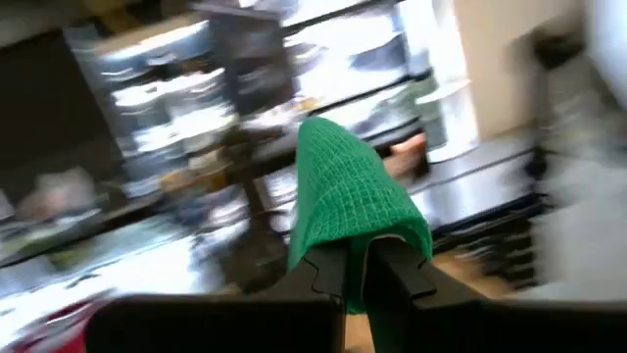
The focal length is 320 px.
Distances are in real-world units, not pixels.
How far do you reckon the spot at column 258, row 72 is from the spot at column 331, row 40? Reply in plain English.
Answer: The 3D distance between the spot at column 258, row 72 and the spot at column 331, row 40 comes to 2408 millimetres.
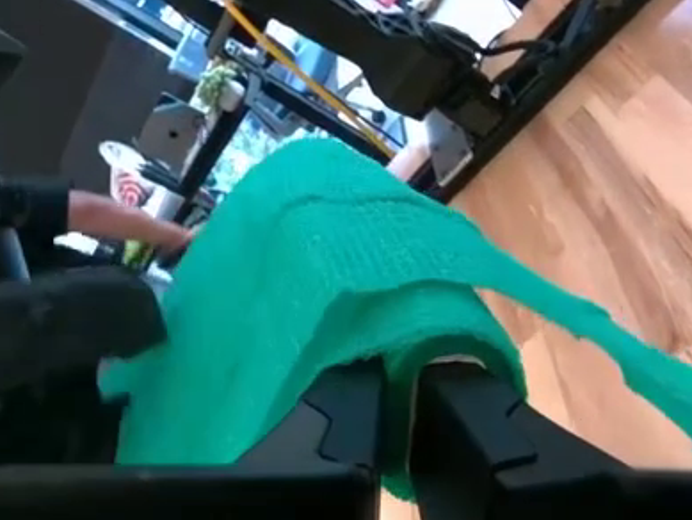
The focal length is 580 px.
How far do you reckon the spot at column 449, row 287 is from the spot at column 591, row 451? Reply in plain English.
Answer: The 3D distance between the spot at column 449, row 287 and the spot at column 591, row 451 comes to 41 millimetres.
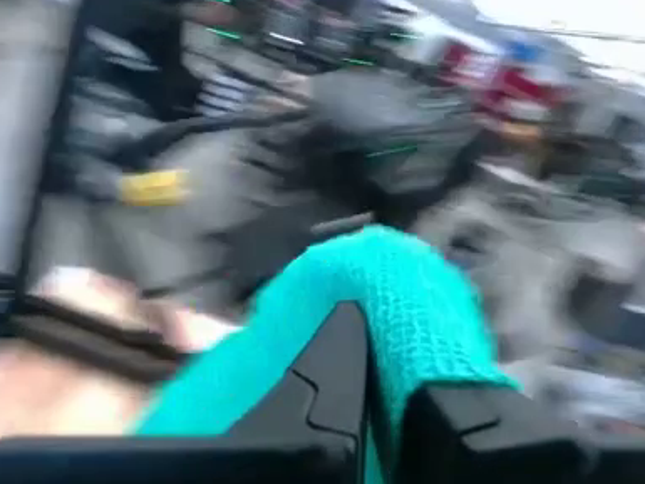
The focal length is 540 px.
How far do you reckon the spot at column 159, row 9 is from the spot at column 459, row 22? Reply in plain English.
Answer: The 3D distance between the spot at column 159, row 9 and the spot at column 459, row 22 comes to 3095 millimetres.
